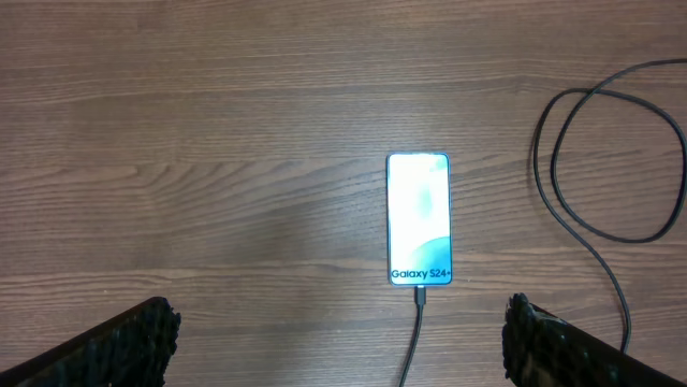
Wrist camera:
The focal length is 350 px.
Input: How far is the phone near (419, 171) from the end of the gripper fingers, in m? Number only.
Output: 0.342
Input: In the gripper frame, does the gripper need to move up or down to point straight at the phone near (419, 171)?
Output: down
